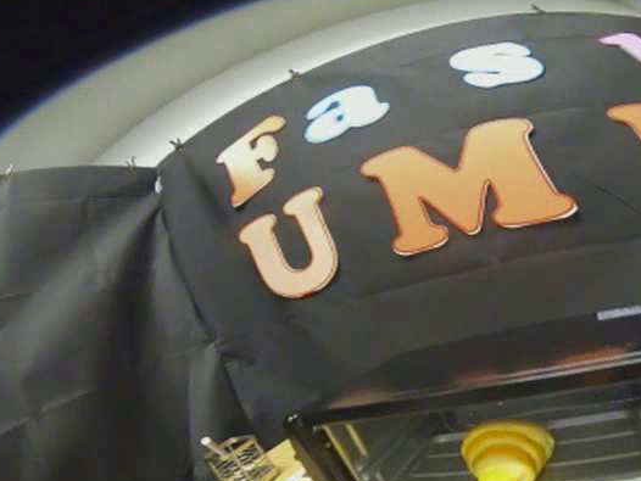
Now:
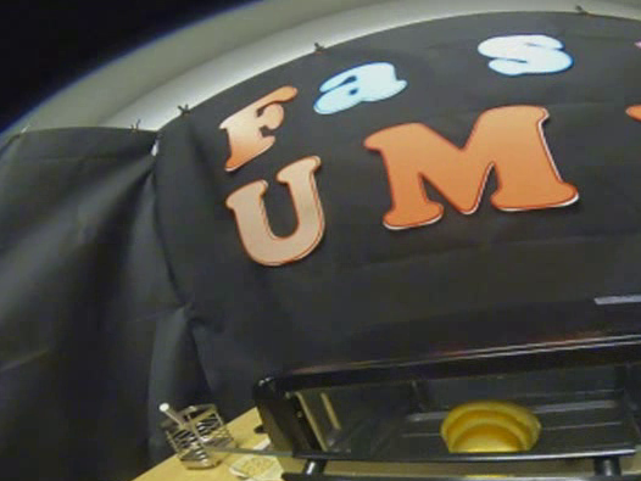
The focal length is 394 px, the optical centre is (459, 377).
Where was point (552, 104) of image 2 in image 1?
[534, 114]
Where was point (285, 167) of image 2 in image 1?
[289, 199]
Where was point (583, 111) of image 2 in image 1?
[565, 118]
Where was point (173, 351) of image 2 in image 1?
[209, 385]
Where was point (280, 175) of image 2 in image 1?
[286, 208]
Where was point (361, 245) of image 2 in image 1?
[375, 272]
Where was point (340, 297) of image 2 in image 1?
[362, 324]
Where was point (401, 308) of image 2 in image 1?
[422, 330]
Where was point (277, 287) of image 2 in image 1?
[301, 319]
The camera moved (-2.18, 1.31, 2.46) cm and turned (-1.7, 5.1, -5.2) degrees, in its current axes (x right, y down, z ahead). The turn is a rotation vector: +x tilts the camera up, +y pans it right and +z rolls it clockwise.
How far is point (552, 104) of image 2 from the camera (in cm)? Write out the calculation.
Same point in image 1: (534, 114)
Lens distortion: too large to triangulate
Estimated depth ≈ 52.5 cm
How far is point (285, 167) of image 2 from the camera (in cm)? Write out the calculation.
Same point in image 1: (289, 199)
Lens distortion: too large to triangulate
Estimated depth ≈ 69.8 cm
